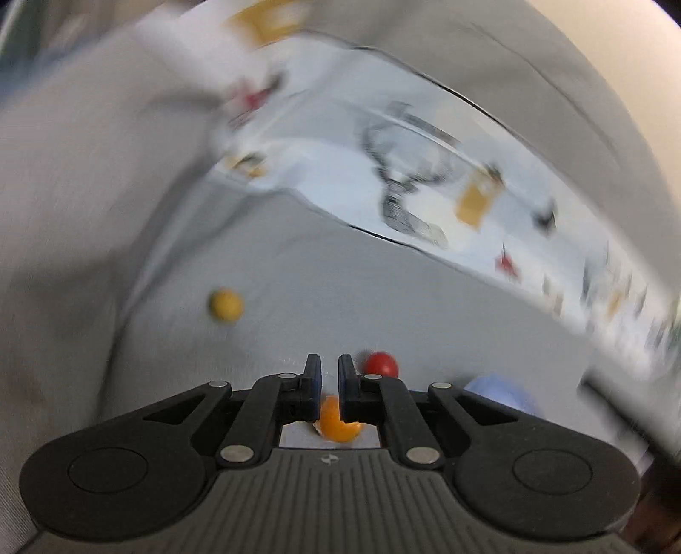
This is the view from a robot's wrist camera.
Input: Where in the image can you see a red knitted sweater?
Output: no red knitted sweater in view
Input: How far away does the red fruit sit from the point where this was shot? Give it in centimeters. Number only.
Output: 28.6
Input: Give a pixel on the blue plate, and its distance along the optical axis in centimeters.
Output: (498,390), 33.6 centimetres
